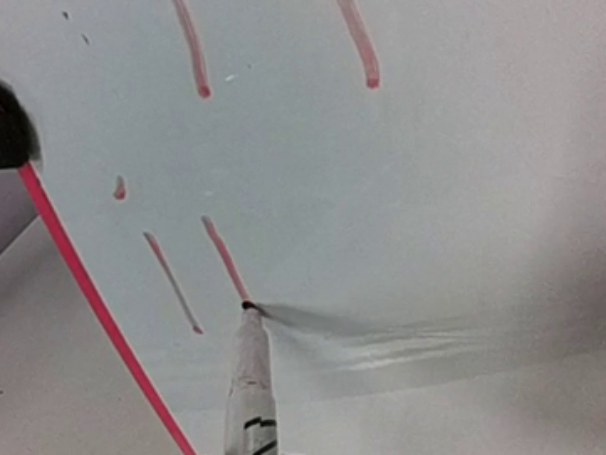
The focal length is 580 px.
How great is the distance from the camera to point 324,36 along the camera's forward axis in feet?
0.293

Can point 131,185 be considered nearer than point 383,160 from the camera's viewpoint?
No

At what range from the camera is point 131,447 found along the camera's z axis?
1.327 feet

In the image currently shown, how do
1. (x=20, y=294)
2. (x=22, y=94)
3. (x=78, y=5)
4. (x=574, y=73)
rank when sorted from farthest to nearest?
1. (x=20, y=294)
2. (x=22, y=94)
3. (x=78, y=5)
4. (x=574, y=73)

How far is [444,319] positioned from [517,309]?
1.6 centimetres

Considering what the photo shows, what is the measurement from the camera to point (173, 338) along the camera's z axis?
0.537 feet

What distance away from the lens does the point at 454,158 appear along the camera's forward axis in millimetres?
96

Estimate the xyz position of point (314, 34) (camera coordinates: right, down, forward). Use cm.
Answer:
(0.2, -3.1, 9.0)

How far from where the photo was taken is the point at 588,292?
0.104 m

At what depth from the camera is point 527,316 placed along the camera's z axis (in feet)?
0.369

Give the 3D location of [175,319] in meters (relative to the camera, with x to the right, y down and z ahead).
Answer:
(-0.035, 0.026, 0.157)

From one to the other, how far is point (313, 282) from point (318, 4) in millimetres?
63

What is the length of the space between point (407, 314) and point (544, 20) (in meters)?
0.070

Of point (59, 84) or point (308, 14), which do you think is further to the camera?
point (59, 84)

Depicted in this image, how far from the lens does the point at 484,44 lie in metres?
0.081

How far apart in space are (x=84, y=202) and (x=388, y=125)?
81 millimetres

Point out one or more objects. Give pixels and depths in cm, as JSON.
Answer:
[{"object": "marker", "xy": [252, 413], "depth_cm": 10.1}]

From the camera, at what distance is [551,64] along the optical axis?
0.079 metres
